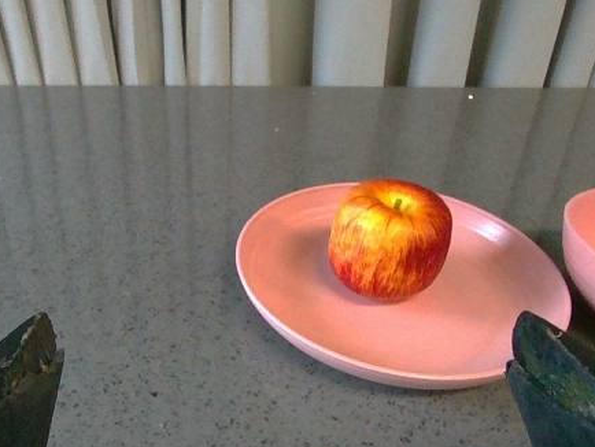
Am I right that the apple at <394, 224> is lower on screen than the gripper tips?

no

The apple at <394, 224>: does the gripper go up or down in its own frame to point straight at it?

down

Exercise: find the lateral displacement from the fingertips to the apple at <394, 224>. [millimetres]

right by 85

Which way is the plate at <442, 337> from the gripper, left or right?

right

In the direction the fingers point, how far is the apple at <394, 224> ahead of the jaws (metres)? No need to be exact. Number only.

0.18

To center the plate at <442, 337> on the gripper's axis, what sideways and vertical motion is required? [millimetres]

right by 115, down by 150

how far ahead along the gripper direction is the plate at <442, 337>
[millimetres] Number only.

152

